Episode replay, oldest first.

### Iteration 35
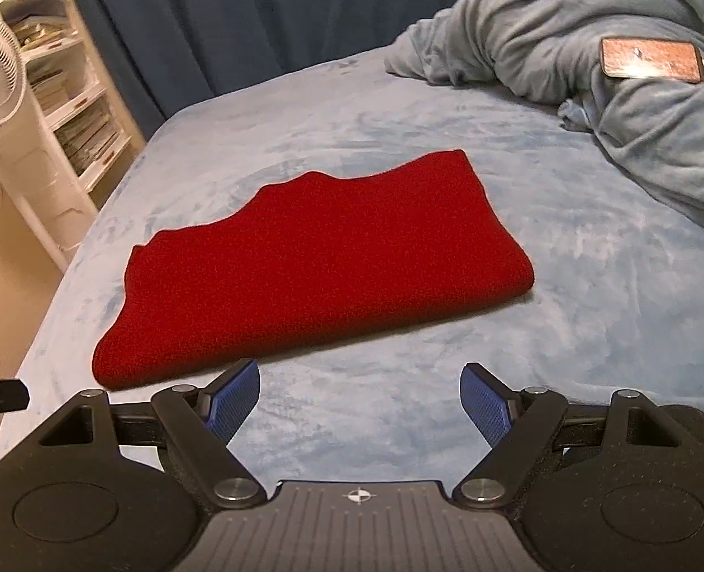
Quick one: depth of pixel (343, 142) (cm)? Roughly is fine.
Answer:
78 cm
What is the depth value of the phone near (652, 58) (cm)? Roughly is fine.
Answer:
40 cm
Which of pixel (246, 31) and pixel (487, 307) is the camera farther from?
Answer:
pixel (246, 31)

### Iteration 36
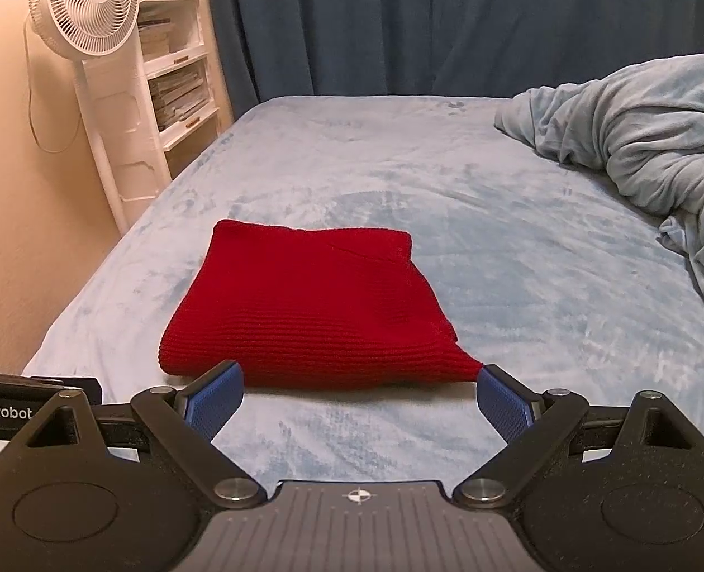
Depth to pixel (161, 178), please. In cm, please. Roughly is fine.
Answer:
116 cm
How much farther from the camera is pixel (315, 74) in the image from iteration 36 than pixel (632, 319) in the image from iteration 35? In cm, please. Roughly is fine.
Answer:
104 cm
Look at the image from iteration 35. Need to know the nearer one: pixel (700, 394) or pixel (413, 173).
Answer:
pixel (700, 394)
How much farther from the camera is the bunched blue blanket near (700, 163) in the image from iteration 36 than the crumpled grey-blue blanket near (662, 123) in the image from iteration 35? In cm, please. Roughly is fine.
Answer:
9 cm
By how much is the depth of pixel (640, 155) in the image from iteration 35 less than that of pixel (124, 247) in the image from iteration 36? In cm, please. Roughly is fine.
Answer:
24 cm
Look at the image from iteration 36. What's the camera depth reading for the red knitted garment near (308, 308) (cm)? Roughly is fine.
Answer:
43 cm
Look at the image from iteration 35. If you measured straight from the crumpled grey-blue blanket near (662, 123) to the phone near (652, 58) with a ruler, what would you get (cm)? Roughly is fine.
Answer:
11 cm
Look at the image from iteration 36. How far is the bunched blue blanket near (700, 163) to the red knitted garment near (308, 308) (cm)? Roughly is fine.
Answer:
65 cm
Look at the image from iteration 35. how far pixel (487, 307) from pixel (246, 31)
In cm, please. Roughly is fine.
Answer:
133 cm
